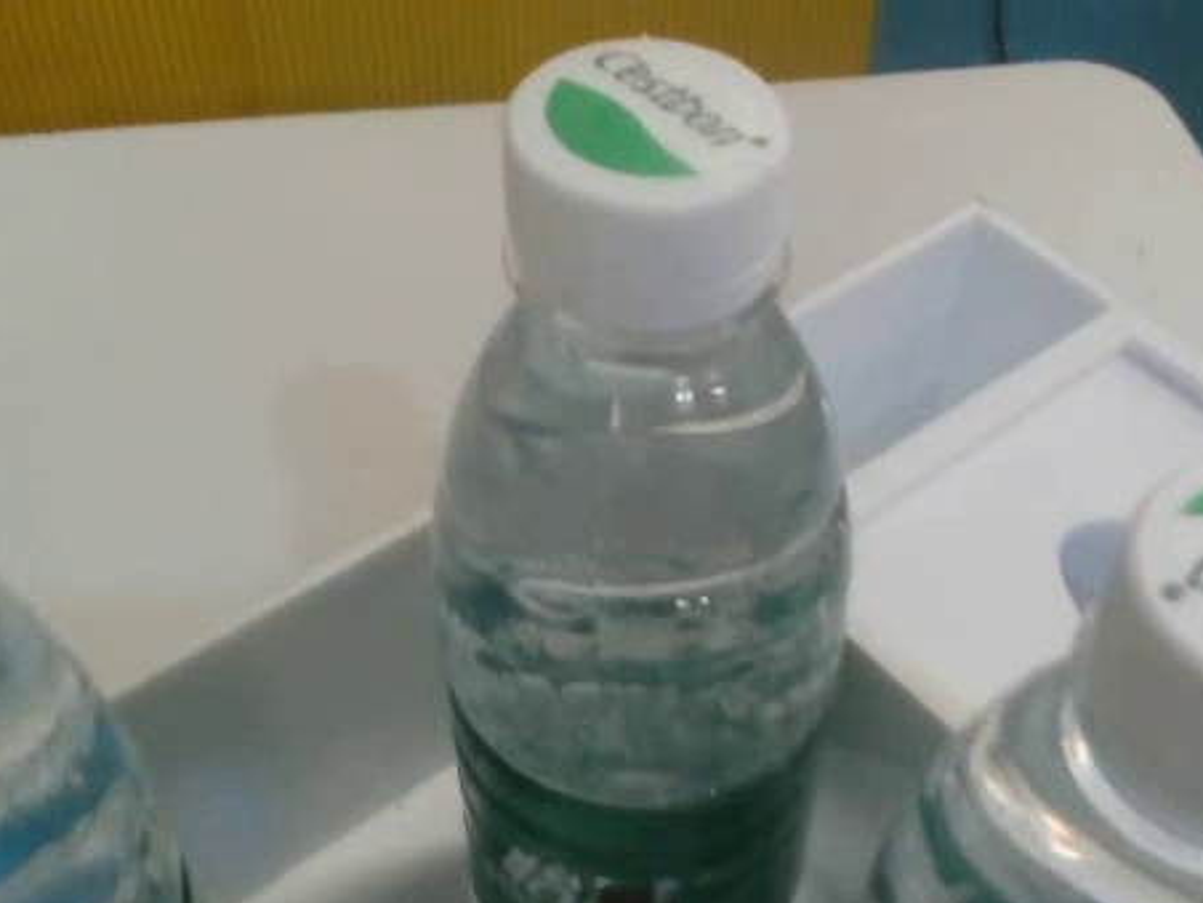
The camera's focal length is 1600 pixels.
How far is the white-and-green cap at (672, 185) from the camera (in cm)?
17.5
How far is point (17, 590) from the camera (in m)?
0.369
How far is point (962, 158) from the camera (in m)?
0.495
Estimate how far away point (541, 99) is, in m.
0.176
